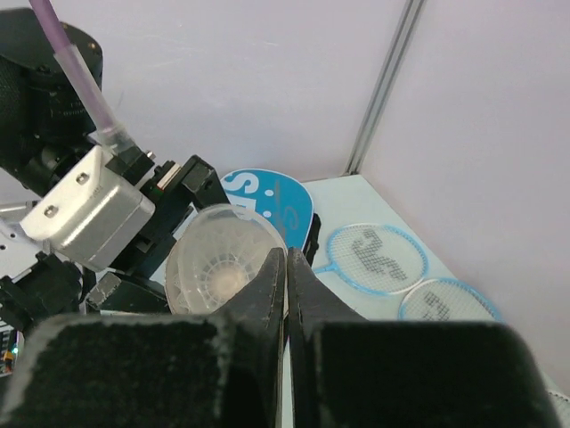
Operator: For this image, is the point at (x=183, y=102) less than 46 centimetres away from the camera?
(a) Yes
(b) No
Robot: (b)
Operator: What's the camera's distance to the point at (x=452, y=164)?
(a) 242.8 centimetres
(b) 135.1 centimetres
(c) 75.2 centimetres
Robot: (c)
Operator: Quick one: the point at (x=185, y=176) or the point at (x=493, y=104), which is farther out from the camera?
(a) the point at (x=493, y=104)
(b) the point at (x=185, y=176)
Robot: (a)
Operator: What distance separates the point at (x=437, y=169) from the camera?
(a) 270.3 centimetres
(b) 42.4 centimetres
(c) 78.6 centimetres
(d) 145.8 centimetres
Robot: (c)
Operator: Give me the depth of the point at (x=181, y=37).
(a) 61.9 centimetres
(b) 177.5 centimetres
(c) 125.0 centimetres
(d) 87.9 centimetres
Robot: (a)
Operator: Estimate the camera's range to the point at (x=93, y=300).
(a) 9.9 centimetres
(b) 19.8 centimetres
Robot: (b)
